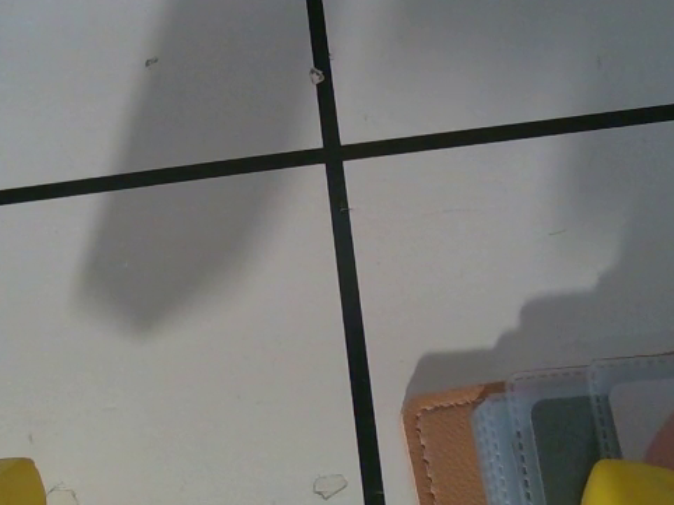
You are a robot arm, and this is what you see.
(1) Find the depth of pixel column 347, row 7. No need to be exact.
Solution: Approx. 0.14 m.
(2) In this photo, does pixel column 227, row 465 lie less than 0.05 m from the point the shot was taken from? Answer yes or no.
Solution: No.
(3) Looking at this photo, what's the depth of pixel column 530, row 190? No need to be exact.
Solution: Approx. 0.12 m.
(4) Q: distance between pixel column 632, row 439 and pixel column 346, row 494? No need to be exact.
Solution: Approx. 0.05 m.
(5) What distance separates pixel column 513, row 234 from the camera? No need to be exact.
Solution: Approx. 0.12 m.
